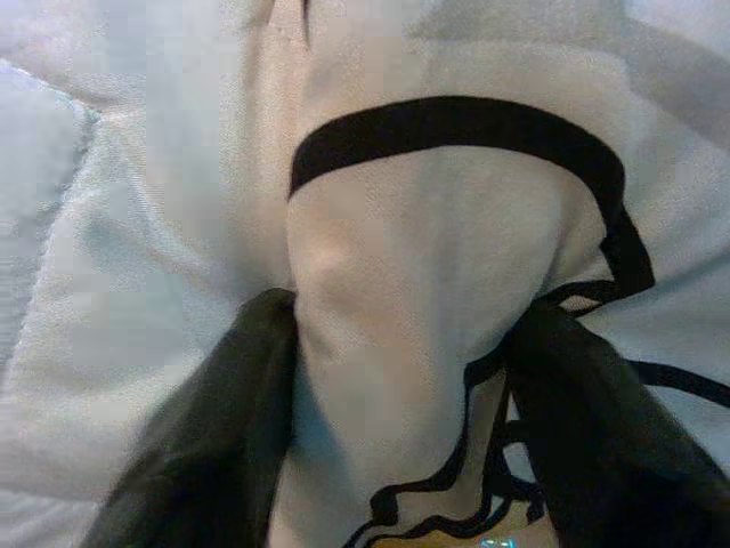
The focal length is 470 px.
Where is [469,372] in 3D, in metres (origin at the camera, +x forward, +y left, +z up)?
(0.083, -0.017, -0.017)

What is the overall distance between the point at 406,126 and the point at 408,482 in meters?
0.06

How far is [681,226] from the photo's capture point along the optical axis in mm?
86

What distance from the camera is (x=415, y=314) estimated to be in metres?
0.07

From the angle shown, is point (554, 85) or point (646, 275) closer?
point (554, 85)

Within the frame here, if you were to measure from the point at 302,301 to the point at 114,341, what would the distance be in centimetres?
4.4

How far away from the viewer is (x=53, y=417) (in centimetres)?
9.3

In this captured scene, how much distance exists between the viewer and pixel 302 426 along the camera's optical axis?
0.275 ft

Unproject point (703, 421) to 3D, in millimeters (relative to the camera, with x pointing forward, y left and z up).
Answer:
(102, -72, -31)

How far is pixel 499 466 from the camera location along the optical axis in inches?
3.78

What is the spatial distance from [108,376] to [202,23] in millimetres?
70

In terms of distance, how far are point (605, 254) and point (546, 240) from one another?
18 mm

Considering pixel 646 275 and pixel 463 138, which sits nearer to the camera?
pixel 463 138

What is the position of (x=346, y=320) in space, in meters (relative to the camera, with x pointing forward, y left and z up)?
(0.074, 0.004, -0.007)

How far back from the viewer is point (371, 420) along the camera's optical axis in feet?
0.26

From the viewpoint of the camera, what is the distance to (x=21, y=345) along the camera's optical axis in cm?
9.0

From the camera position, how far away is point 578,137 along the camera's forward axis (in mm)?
71

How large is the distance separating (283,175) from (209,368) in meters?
0.04

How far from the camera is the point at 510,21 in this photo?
6.6 centimetres

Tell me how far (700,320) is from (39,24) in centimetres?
13.5
